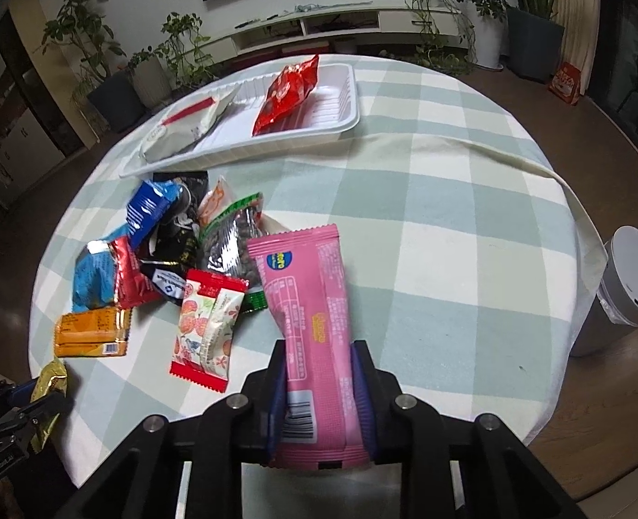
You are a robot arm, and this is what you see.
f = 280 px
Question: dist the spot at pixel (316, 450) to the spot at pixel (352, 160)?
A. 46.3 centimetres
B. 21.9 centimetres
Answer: B

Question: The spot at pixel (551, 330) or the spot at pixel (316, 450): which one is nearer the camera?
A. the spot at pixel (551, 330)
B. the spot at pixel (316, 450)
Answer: B

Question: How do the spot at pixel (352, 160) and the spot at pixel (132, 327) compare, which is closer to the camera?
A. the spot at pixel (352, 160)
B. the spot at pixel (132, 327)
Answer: B

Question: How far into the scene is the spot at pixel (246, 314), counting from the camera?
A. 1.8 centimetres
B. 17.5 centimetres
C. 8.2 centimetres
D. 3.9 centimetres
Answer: B

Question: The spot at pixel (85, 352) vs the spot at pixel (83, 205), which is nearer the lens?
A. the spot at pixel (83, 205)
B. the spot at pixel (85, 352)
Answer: B

